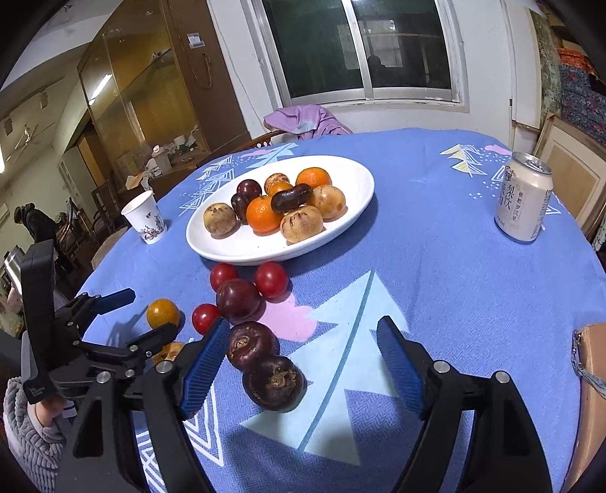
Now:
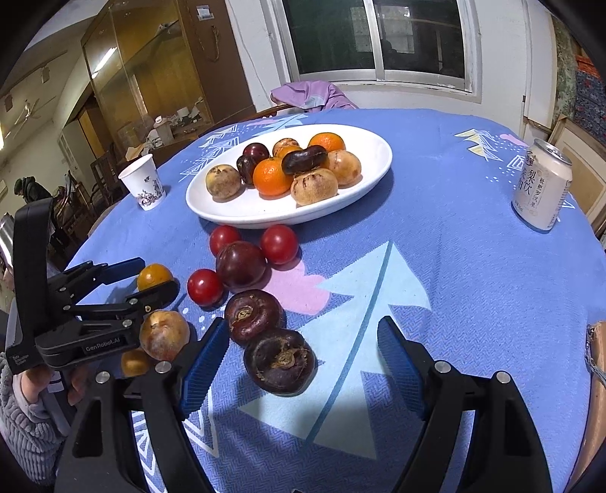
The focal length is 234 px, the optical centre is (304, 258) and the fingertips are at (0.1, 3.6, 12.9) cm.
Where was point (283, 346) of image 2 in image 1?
[274, 370]
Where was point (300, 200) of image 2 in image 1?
[288, 238]
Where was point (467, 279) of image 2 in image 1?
[445, 300]
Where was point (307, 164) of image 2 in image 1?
[293, 203]
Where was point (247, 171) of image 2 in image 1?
[240, 209]
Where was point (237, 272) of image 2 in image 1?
[235, 306]
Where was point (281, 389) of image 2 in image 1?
[275, 406]
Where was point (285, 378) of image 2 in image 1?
[277, 396]
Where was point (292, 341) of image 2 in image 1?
[282, 365]
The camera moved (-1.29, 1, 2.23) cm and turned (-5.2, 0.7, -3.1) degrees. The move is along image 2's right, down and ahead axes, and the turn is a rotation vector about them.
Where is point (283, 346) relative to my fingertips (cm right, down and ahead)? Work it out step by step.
In image 1: (274, 370)
Lens distortion: too large to triangulate
Depth by eye ~ 12.2 cm
Right of the camera ~ -1.2 cm
Down from the camera ~ 4.8 cm
Offset = (right, down, depth) - fingertips = (-1.2, 4.8, 12.2) - (0.1, 3.6, 12.9) = (-1.3, 1.2, -0.7) cm
Between the fingers? yes
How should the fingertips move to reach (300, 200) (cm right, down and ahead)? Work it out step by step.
In image 1: (288, 238)
Lens distortion: too large to triangulate
Depth by eye ~ 20.5 cm
Right of the camera = (x - centre x) * depth / focal length = (300 - 304) * 20.5 / 234 = -0.4 cm
Down from the camera = (y - centre y) * depth / focal length = (200 - 258) * 20.5 / 234 = -5.1 cm
Offset = (right, down, depth) - fingertips = (-0.4, -5.1, 20.5) - (0.1, 3.6, 12.9) = (-0.5, -8.7, 7.6) cm
Between the fingers? no
